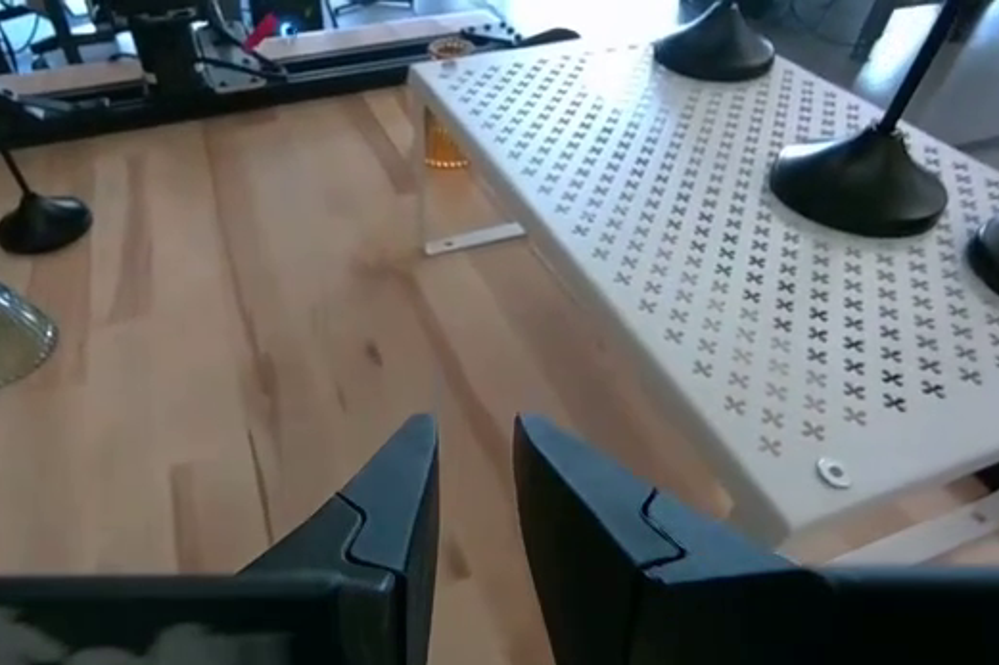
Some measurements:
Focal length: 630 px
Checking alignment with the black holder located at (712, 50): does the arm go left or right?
right
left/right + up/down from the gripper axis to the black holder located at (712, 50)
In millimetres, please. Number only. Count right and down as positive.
(150, -87)
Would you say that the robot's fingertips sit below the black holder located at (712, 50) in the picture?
yes
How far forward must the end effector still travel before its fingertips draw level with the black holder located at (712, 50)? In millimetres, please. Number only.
293
